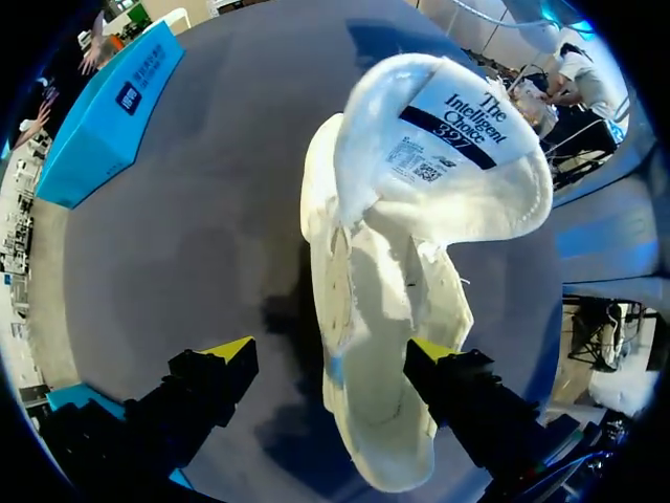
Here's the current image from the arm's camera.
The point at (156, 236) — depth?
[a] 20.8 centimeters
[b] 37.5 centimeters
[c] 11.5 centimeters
a
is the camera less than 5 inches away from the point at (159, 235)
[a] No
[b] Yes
a
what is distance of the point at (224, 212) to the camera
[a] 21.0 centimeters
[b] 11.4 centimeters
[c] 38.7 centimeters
a
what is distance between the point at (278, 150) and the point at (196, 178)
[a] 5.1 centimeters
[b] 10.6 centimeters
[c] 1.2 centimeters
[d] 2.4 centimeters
b
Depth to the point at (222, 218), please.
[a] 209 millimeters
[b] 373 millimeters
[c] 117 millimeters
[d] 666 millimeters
a
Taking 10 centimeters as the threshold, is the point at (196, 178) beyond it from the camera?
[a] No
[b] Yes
b
